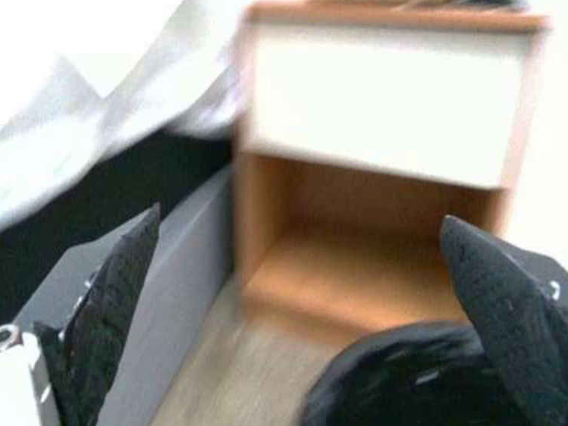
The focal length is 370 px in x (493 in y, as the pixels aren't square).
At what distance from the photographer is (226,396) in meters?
0.408

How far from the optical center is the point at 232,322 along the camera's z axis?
1.532 feet

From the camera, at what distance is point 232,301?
0.494 m

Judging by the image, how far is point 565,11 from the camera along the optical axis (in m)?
0.403

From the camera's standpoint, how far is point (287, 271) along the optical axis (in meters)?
0.589

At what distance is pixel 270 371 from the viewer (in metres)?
0.444

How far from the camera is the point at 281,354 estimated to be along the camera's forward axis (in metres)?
0.461
